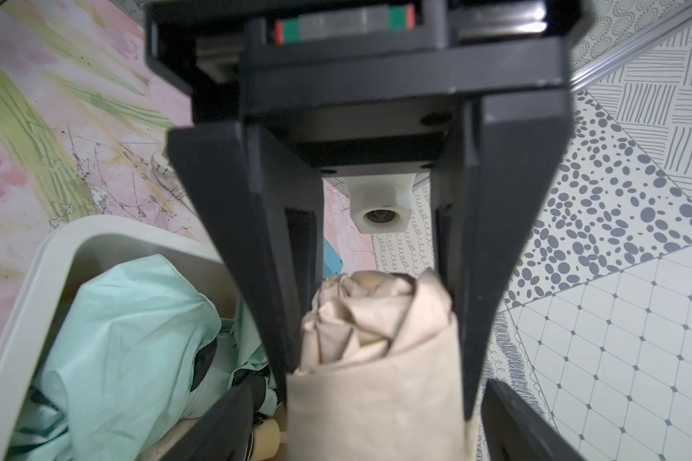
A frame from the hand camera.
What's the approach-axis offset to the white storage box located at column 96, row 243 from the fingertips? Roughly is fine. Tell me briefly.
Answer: Roughly 8 centimeters.
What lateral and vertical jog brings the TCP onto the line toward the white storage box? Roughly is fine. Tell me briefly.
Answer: About 15 centimeters to the left and 1 centimeter up.
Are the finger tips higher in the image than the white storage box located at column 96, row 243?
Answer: No.
